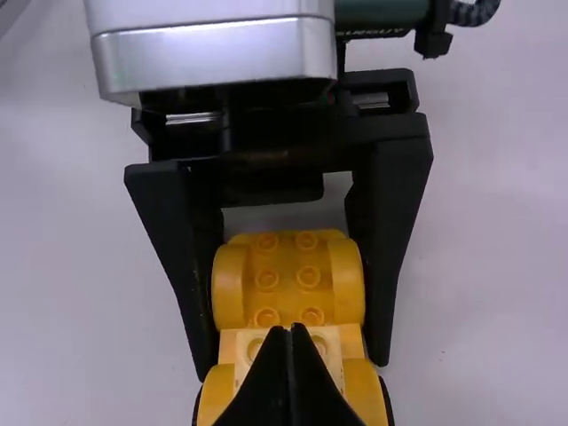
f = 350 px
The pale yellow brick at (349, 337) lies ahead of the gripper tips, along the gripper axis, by 0.7 inches.
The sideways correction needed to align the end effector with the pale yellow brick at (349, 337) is 0.8 inches right.
